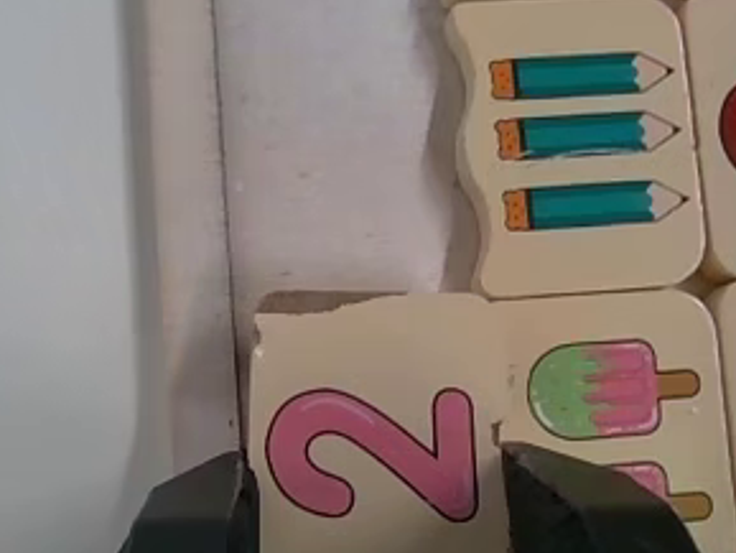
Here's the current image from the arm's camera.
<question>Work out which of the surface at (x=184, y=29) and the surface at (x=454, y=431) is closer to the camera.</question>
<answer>The surface at (x=454, y=431)</answer>
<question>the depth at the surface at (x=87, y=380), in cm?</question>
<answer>11.6 cm</answer>
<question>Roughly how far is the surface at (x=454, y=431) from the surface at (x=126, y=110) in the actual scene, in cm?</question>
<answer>5.6 cm</answer>
